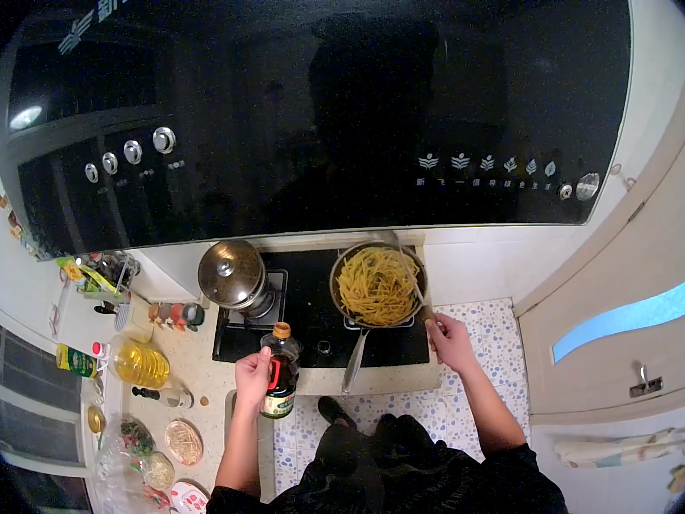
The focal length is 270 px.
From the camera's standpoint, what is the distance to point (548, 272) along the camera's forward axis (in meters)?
1.22

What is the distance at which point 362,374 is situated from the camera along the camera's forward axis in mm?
793

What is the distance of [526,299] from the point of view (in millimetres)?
1506

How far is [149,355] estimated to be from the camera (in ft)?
2.41

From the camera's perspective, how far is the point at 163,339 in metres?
0.90

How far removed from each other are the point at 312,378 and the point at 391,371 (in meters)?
0.26

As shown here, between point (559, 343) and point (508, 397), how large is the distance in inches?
20.82

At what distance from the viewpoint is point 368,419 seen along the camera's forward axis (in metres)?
1.34

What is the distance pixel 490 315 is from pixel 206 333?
5.642 feet

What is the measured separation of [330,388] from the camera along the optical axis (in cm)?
77.2

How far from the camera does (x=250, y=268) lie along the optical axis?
31.70 inches

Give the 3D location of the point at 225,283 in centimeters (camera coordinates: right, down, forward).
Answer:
(-37.7, 8.6, 79.4)

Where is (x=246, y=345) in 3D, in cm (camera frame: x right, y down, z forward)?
(-35.3, 32.3, 88.5)

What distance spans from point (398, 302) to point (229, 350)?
61.3 centimetres

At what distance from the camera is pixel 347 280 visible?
0.84m

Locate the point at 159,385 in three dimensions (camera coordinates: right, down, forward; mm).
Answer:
(-714, 498, 754)
